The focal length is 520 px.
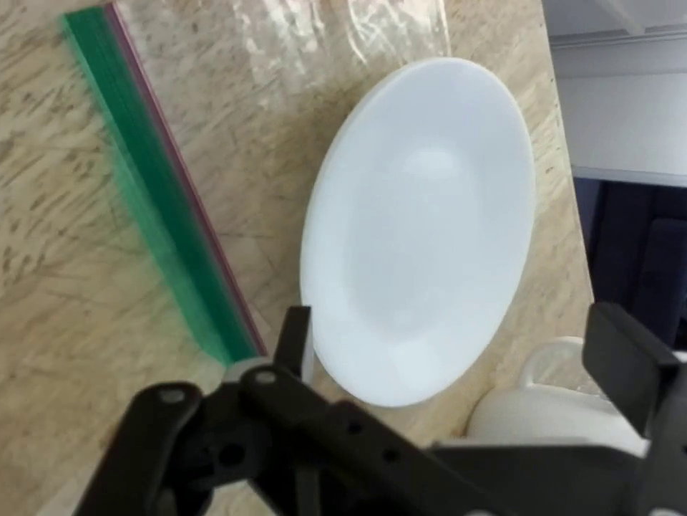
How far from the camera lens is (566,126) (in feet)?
2.076

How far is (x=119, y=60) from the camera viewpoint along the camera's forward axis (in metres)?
0.169

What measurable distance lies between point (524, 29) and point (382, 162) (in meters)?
0.144

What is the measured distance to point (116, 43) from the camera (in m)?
0.167

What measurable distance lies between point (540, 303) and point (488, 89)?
0.208m

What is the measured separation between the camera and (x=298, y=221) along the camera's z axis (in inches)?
9.15

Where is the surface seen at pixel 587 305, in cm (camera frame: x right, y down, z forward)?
(22.1, 4.3, 47.2)

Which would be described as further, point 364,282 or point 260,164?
point 364,282

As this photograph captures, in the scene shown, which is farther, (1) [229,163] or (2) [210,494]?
(1) [229,163]

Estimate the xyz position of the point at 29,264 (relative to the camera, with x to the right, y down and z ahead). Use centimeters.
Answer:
(-9.8, 0.2, 16.6)

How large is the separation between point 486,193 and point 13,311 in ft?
0.770

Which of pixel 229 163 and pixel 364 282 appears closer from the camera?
pixel 229 163

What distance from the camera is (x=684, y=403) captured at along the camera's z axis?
0.316 feet

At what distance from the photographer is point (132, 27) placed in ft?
0.557

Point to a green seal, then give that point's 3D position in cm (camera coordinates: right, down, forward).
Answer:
(155, 172), at (-6.6, -3.0, 18.5)

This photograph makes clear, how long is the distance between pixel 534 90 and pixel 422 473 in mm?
309

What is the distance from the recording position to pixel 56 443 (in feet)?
0.603

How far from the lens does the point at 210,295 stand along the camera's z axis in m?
0.209
